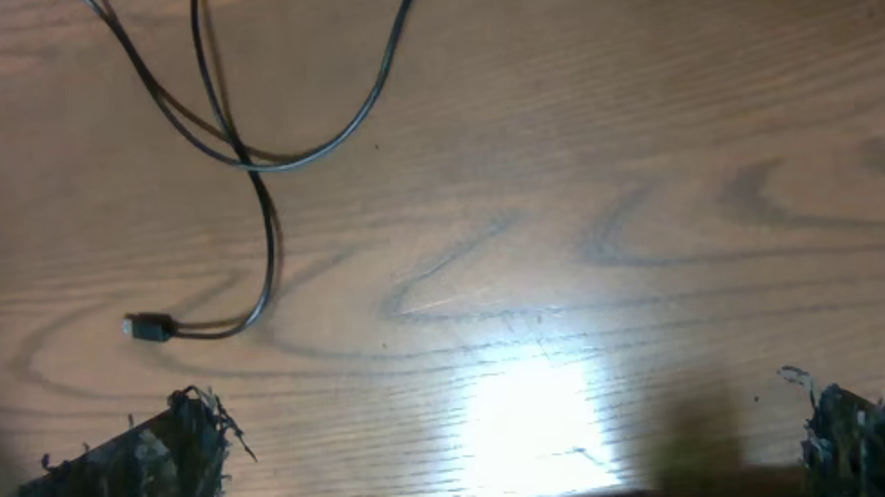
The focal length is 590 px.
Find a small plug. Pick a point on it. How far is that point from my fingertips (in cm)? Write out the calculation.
Where the fingertips would meet: at (499, 451), depth ≈ 9.5 cm
Small plug: at (149, 327), depth ≈ 41.9 cm
Forward = object depth - fingertip depth = 41.9 - 9.5 = 32.4 cm
Right of the fingertips ≈ -25.2 cm
Down from the fingertips ≈ 3.1 cm
Distance = √(forward² + right² + down²) = √(32.4² + (-25.2)² + 3.1²) = 41.2 cm
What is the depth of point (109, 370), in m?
0.438
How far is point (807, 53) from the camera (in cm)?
33.6
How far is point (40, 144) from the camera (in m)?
0.430
